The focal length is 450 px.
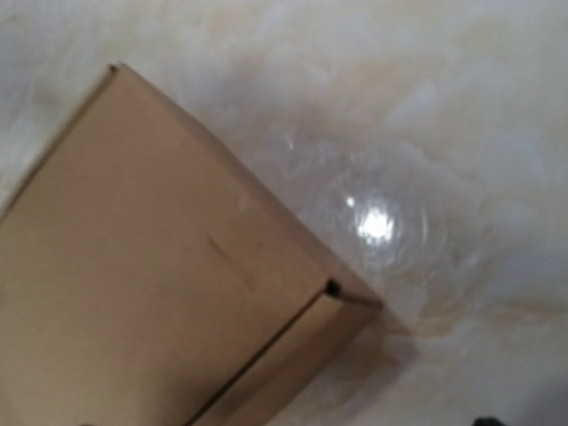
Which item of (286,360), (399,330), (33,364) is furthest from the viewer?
(399,330)

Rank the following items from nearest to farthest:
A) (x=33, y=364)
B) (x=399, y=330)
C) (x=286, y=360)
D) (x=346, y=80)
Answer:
(x=286, y=360) < (x=33, y=364) < (x=399, y=330) < (x=346, y=80)

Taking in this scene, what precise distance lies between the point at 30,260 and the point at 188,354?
68mm

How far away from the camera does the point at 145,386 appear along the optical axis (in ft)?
0.36

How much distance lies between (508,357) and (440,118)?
0.09m

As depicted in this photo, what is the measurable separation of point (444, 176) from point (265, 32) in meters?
0.11

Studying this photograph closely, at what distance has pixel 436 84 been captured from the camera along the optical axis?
0.17m

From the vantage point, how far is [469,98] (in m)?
0.16

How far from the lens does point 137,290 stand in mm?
120

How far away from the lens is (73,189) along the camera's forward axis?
5.39 inches

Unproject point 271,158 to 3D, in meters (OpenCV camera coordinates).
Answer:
(-0.003, -0.022, 0.184)

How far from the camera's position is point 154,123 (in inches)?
5.19

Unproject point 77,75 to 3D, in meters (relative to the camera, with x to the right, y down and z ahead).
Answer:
(-0.119, -0.081, 0.248)

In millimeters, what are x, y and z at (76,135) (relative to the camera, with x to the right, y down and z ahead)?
(-68, -26, 142)

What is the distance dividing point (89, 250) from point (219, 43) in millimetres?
128

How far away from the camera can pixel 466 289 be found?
0.471 ft

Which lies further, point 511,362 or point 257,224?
point 511,362

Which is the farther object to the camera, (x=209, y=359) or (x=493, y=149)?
(x=493, y=149)

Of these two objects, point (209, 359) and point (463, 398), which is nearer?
point (209, 359)

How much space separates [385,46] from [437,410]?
13.9cm

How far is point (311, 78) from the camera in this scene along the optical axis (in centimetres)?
18.6

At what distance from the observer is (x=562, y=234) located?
0.14 meters

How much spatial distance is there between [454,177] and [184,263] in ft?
0.32
